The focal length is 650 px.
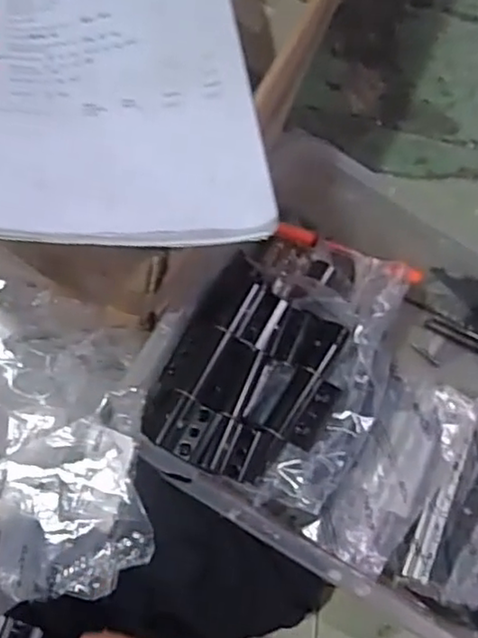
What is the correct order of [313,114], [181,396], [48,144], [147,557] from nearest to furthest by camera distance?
[48,144]
[147,557]
[181,396]
[313,114]

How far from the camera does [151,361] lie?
461 millimetres

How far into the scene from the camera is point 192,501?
43.9cm

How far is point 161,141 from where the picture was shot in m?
0.370

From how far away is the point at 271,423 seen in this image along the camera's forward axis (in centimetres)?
48.2

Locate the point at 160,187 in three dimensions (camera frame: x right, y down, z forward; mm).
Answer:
(-43, -67, 352)

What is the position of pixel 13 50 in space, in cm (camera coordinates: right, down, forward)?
(-13.5, -15.6, 39.5)

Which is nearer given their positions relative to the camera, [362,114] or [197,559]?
[197,559]

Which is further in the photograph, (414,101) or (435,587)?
(414,101)

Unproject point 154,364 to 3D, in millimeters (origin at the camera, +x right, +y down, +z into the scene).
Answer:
(-61, 34, 461)

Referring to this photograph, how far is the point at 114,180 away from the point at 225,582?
0.916ft

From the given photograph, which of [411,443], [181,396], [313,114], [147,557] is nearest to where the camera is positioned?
[147,557]

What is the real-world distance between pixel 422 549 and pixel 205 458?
0.188 meters

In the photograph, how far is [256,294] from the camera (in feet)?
1.573

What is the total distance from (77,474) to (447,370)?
32.4 centimetres

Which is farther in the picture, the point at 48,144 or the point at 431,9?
the point at 431,9

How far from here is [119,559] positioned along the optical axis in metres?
0.419

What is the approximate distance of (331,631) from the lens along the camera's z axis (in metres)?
0.502

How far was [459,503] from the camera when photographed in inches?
20.46

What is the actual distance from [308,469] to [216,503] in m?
0.077

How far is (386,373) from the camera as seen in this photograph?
513mm

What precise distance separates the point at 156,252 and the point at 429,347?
0.992ft

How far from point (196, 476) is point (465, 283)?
26.5 centimetres
